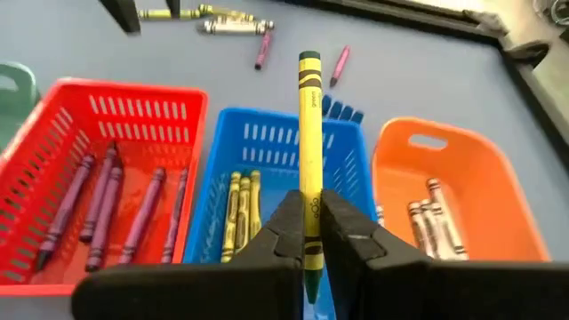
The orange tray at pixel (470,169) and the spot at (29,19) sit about 51.5 cm from each other.
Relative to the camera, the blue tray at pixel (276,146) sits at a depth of 24.8 cm.
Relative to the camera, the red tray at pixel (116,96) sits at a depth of 22.7 cm.
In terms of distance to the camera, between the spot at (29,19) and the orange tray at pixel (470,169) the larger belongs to the spot at (29,19).
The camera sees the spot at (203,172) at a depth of 25.3 cm.
